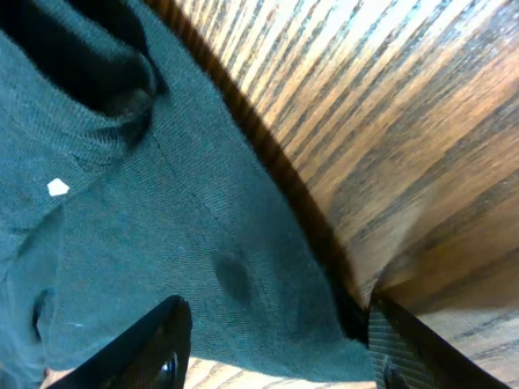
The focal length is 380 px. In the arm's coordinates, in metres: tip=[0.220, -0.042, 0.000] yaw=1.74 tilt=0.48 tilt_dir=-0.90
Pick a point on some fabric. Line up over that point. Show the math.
Fabric: at (65, 94)
Spot straight below the gripper: (286, 301)
Offset right in the image ≈ -0.051 m
Offset up in the image ≈ 0.050 m
Image right, in the arm's axes = (cos(yaw), sin(yaw)) = (cos(1.74), sin(1.74)) = (-0.168, 0.986)
Image up, in the arm's axes = (-sin(yaw), cos(yaw)) = (-0.986, -0.168)
Move = offset right × image right + offset up × image up = -0.051 × (-0.168, 0.986) + 0.050 × (-0.986, -0.168) = (-0.041, -0.059) m
New position = tip + move = (0.220, -0.042) + (-0.041, -0.059) = (0.179, -0.101) m
Distance to move = √((-0.041)² + (-0.059)²) = 0.072 m
Lined up before moving (within 0.02 m)? 0.072 ≥ 0.02, so no
